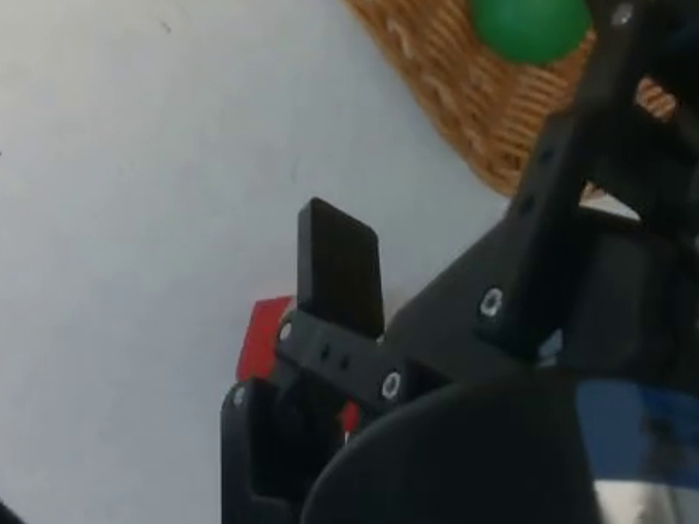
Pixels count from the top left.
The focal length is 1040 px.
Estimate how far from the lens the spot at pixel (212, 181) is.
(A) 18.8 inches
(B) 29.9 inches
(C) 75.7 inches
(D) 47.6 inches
(A)
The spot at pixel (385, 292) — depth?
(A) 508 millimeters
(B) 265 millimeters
(A)
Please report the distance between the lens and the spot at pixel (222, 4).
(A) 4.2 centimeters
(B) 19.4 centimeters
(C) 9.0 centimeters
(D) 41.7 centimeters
(D)
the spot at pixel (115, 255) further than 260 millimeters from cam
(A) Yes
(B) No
(A)
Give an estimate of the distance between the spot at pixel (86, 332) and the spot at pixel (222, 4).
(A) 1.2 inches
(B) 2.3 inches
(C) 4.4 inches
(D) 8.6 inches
(D)
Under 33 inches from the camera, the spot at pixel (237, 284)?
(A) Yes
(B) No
(A)
